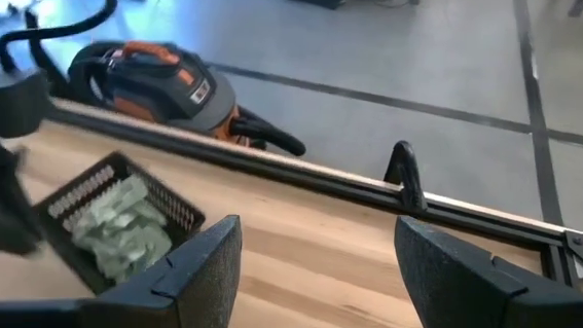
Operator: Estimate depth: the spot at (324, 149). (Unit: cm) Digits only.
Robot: 168.2
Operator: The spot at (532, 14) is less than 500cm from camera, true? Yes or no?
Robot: Yes
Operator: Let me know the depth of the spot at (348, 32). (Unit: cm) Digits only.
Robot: 247.7
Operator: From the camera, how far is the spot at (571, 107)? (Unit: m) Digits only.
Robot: 1.876
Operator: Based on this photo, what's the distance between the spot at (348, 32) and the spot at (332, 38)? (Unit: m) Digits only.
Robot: 0.154
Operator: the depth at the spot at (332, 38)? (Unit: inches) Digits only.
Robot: 95.0
